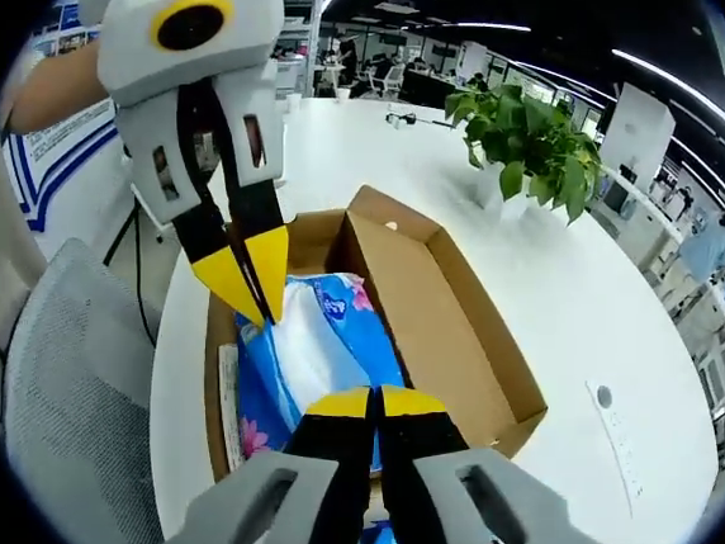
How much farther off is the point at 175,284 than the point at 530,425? 13.2 centimeters
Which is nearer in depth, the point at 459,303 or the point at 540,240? the point at 459,303
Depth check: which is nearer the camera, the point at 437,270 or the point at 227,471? the point at 227,471
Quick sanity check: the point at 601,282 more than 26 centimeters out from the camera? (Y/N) Y
